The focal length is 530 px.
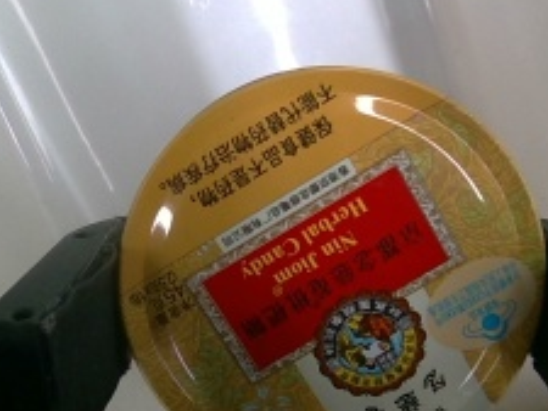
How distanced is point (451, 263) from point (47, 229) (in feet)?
0.480

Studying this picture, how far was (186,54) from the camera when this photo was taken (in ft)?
0.587

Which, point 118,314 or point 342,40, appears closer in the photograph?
point 118,314

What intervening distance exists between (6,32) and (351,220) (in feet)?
0.490

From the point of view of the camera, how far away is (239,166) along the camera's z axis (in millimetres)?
72

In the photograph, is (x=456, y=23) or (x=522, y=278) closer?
(x=522, y=278)

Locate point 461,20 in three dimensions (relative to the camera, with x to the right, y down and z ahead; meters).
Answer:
(0.066, -0.066, 0.188)

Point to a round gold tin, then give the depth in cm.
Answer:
(334, 271), 7.3 cm

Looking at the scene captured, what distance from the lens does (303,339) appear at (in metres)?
0.074

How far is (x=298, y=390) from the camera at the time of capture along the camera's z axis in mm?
76

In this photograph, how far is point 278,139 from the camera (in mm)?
72

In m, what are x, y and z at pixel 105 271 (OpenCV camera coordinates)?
(-0.024, 0.009, 0.076)

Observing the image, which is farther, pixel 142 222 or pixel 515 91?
pixel 515 91

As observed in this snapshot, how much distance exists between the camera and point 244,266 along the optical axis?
7.3 centimetres

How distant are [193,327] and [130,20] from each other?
0.132 meters

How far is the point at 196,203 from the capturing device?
0.073 metres

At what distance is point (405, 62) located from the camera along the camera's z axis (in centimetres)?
18.8
